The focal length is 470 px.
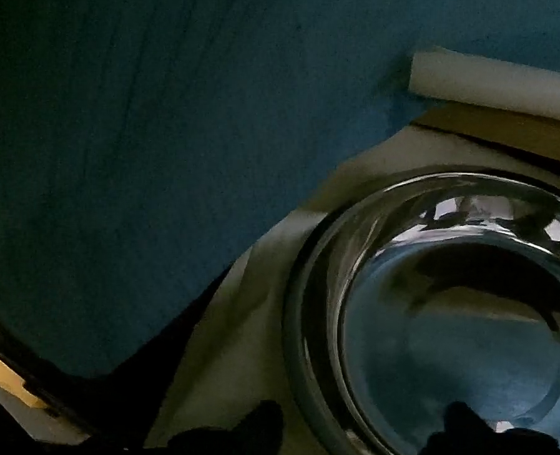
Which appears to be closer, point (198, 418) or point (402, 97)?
point (198, 418)

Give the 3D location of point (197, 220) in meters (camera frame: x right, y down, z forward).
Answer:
(-0.027, -0.003, 0.150)

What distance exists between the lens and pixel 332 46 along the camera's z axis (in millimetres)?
161

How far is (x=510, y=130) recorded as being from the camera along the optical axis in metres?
0.187

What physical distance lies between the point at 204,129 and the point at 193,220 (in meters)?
0.030

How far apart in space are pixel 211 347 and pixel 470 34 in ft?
0.557

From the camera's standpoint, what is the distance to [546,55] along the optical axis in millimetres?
183

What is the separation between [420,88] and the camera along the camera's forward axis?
18.6 cm

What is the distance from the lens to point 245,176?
159mm

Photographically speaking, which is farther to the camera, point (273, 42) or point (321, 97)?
point (321, 97)

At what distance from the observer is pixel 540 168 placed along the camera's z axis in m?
0.214

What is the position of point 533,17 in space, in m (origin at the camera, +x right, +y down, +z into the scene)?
(0.106, -0.099, 0.172)

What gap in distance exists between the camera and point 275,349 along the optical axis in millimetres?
173

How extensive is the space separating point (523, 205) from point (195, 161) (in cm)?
13.5

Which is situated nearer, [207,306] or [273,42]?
[273,42]

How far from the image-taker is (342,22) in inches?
6.10

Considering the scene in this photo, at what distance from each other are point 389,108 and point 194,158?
0.325 ft

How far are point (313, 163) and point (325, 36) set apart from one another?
2.06 inches

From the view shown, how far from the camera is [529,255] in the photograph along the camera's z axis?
17.8 cm

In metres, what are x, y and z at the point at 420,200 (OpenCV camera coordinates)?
(0.058, -0.012, 0.189)

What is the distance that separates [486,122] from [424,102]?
0.095 feet
